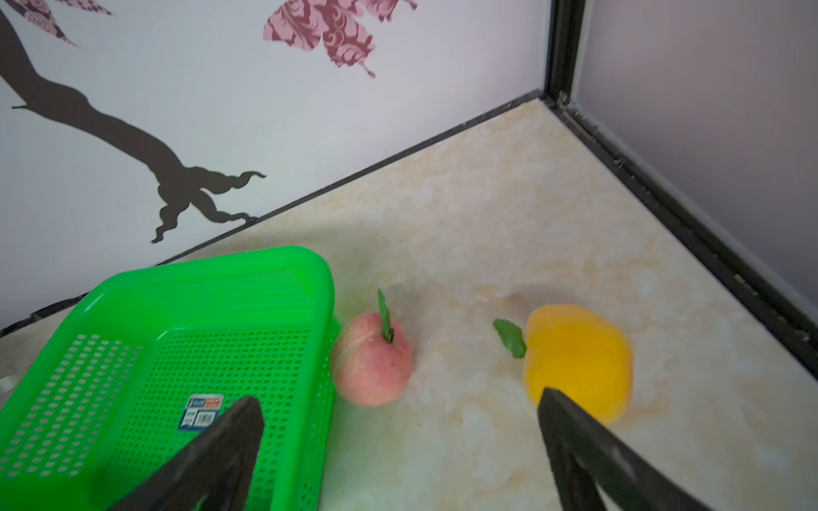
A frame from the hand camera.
Ignore everything else; how wide is the pink peach at <371, 359>? In centimetres, please.
Around 7.2 centimetres, I'd say.
Which sits closer to the camera, the tabletop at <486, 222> or the yellow peach at <576, 353>, in this frame?
Pretty sure it's the yellow peach.
the depth at the basket? In centimetres, please.
31.7 centimetres, roughly.
